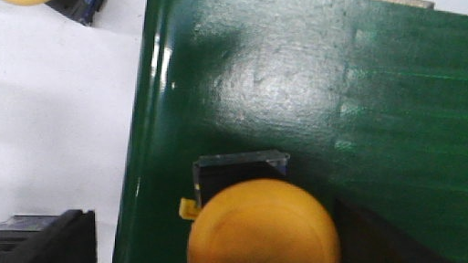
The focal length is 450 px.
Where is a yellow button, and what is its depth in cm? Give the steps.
Position in the image: (263, 248)
Edge pixels: (188, 255), (339, 255)
Size in the image = 339 − 188 = 151 px
Real size ≈ 3.9 cm
Distance = focal length × real size ÷ size in the image = 450 × 3.9 ÷ 151 = 11.6 cm
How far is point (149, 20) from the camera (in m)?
0.180
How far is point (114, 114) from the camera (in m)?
0.250
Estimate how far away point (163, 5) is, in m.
0.174
